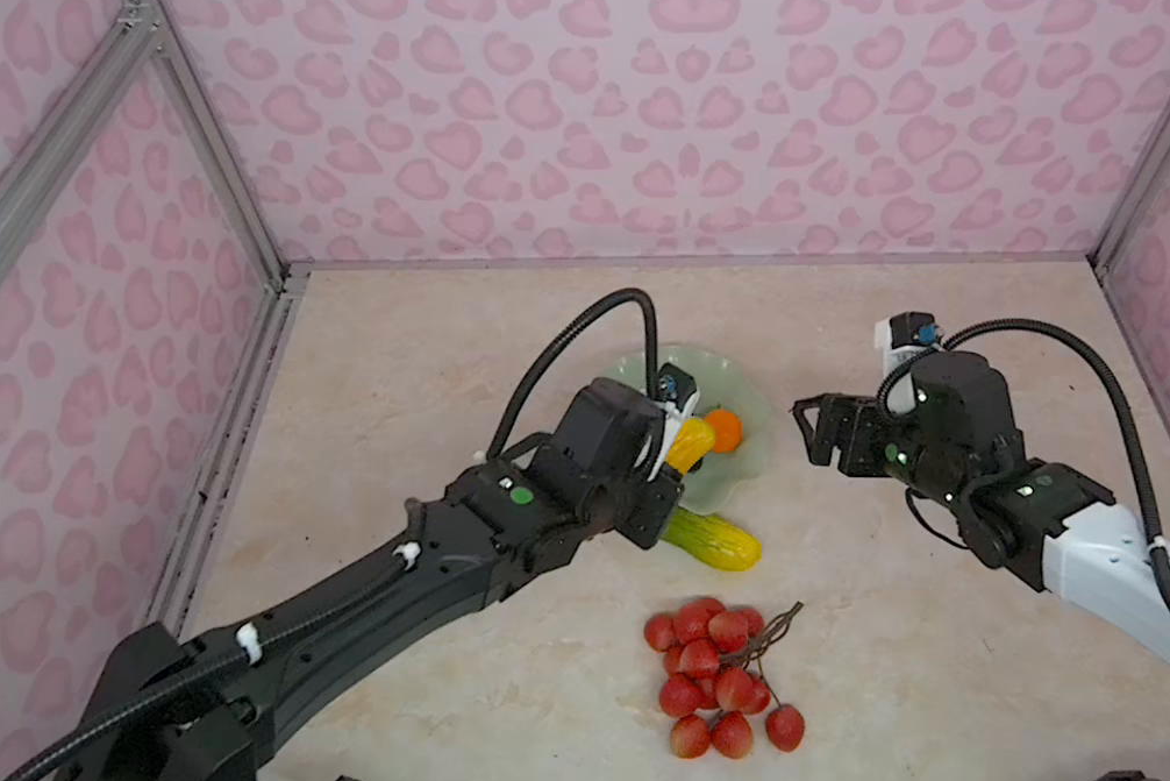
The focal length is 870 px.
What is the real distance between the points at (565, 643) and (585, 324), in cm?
44.1
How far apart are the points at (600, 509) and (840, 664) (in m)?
0.376
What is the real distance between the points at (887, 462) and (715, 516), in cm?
26.1
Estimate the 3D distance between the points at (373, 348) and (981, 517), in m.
0.813
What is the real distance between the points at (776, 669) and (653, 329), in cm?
39.2
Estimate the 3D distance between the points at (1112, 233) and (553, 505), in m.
0.990
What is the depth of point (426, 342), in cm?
115.0
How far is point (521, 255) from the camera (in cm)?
126.3
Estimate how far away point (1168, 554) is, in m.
0.537
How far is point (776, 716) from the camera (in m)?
0.812
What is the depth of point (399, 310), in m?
1.202
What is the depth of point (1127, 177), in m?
1.165
